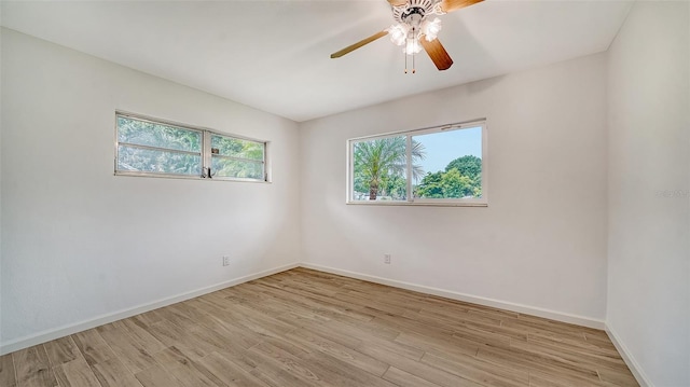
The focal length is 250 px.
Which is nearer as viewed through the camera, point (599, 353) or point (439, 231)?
point (599, 353)

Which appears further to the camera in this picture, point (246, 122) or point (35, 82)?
point (246, 122)

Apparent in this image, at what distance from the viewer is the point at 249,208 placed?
12.0 feet

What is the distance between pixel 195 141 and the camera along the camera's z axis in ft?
10.4

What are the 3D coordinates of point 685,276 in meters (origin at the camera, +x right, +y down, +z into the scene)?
(1.62, 0.40, 1.21)

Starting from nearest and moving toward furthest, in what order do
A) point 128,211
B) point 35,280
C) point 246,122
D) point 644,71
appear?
1. point 644,71
2. point 35,280
3. point 128,211
4. point 246,122

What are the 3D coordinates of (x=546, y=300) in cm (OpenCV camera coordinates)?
(194, 103, 246)

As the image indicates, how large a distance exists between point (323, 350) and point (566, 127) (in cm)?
292

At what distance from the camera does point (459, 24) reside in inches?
75.0

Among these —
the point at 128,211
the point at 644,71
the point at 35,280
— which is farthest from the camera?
the point at 128,211

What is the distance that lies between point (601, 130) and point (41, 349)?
4.93 m

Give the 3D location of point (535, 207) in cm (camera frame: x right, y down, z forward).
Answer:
(188, 14, 252)

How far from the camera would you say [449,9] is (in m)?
1.44

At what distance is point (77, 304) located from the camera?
2.23 metres

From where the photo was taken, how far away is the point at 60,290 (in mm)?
2154

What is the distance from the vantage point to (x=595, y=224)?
2.26 meters

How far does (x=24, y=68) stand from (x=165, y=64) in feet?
3.14

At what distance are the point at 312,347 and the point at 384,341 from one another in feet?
1.92

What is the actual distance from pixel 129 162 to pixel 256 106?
1.67 metres

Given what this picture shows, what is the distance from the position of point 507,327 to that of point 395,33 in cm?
256

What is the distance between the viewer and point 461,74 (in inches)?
106

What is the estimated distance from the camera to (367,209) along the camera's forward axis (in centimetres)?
366

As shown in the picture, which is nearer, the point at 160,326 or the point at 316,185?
the point at 160,326
